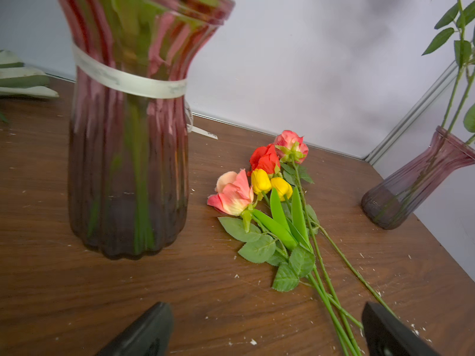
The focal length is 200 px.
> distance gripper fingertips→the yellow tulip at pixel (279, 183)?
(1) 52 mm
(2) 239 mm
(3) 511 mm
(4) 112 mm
2
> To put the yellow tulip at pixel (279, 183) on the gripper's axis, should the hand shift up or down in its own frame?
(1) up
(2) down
2
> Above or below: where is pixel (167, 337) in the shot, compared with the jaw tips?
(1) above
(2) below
2
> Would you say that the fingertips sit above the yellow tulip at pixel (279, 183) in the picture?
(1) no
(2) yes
1
